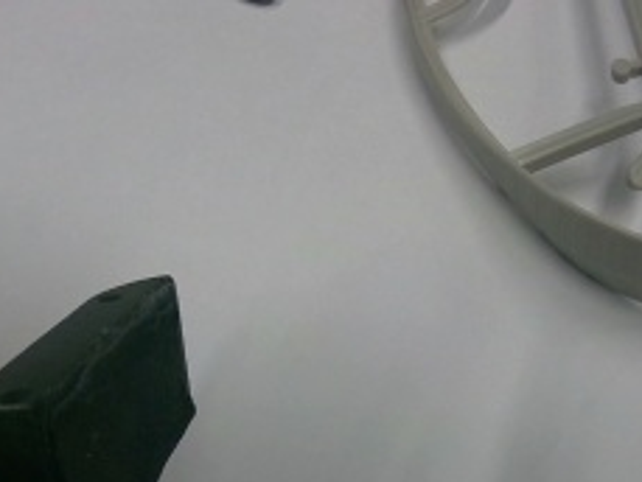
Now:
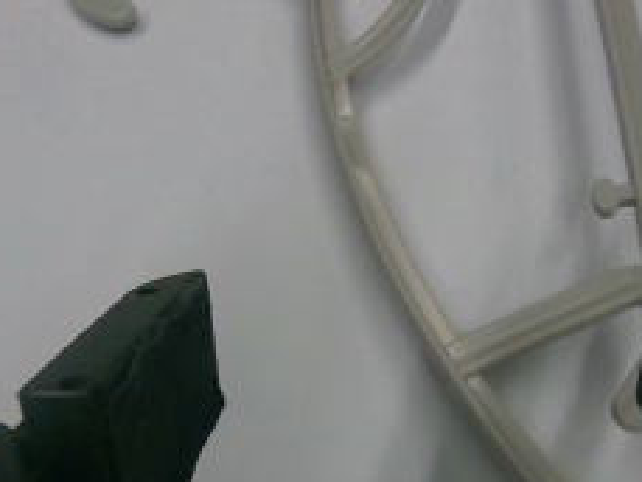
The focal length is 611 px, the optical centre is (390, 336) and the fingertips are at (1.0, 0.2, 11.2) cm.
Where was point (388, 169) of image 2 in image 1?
[456, 77]
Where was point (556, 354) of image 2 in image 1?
[589, 171]
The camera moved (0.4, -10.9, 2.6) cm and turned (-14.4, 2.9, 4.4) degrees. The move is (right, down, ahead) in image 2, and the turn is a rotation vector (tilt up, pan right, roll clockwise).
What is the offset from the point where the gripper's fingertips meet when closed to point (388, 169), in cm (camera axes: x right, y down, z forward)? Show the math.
Same point in image 1: (456, 77)
Lens distortion: small
Corrected for the turn = (456, 77) rotated by (14.4, -2.9, -4.4) degrees = (403, -133)
Parallax in y = -133 - 169 = -302 px
Pixels from centre = -133 - 336 = -469 px
Depth = (focal length * move down - pixels from centre * move ahead) / parallax = (611 * (-10.9) - (-469) * 2.6) / (-302) = (-6659.9 - (-1219.4)) / (-302) = -5440.5 / (-302) = 18.0 cm
Right of the camera = (x - centre x) * depth / focal length = (388 - 390) * 18.0 / 611 = -0.1 cm
Down from the camera = (y - centre y) * depth / focal length = (169 - 336) * 18.0 / 611 = -4.9 cm
From the fingertips = (right, down, depth) - fingertips = (-0.1, -4.9, 18.0) - (1.0, 0.2, 11.2) = (-1.1, -5.1, 6.8) cm
Is that point where the fingertips would close? no
